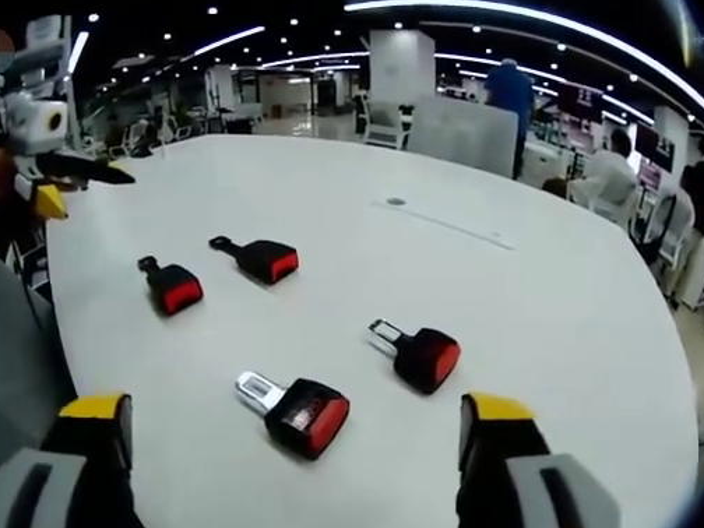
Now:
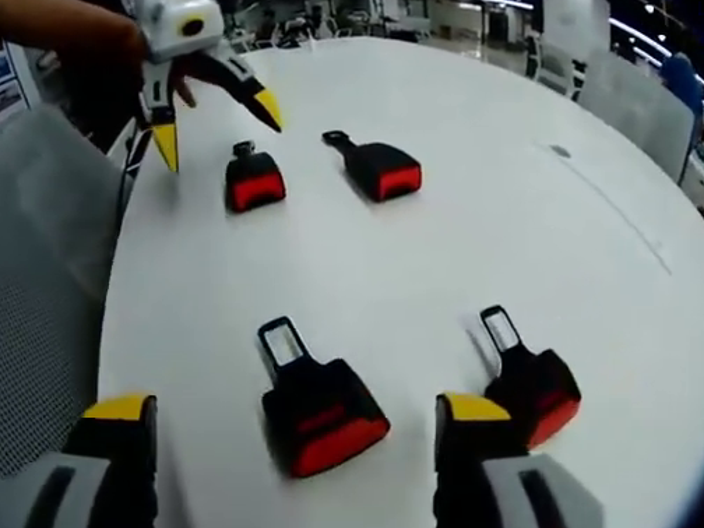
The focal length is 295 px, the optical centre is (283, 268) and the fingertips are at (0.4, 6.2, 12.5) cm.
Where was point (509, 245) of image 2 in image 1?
[372, 283]
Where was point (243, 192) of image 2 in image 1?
[172, 297]
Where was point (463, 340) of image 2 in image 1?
[363, 347]
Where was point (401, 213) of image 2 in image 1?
[292, 287]
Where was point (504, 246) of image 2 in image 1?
[369, 285]
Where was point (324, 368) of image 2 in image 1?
[292, 386]
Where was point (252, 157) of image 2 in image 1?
[164, 270]
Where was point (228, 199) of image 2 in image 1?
[159, 305]
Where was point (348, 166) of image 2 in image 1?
[240, 264]
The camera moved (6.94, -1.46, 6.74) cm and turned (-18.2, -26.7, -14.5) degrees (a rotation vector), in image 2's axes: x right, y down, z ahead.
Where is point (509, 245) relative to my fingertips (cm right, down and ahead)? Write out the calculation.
Match in image 1: (372, 283)
Lens distortion: too large to triangulate
Depth by eye ≈ 18.3 cm
Right of the camera ≈ 17.8 cm
Down from the camera ≈ -1.8 cm
From the fingertips = (right, down, depth) - fingertips = (17.8, -1.8, 18.3) - (0.4, 6.2, 12.5) = (17.4, -8.0, 5.8) cm
If I closed now, would that point be between the fingertips? no
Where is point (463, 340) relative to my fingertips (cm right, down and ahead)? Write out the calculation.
Match in image 1: (363, 347)
Lens distortion: too large to triangulate
Depth by eye ≈ 14.7 cm
Right of the camera ≈ 10.5 cm
Down from the camera ≈ 4.2 cm
From the fingertips = (right, down, depth) - fingertips = (10.5, 4.2, 14.7) - (0.4, 6.2, 12.5) = (10.1, -2.0, 2.2) cm
If I closed now, would that point be between the fingertips? no
